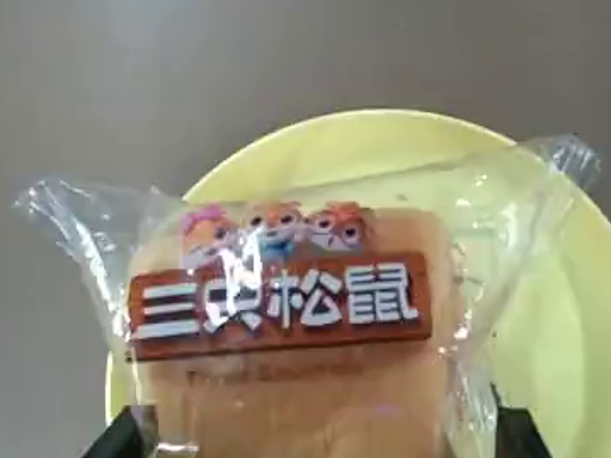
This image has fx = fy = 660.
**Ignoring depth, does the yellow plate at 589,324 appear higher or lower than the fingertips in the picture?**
higher

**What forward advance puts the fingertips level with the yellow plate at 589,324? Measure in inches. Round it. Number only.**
3

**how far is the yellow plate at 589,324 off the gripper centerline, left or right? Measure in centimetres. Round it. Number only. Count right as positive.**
9

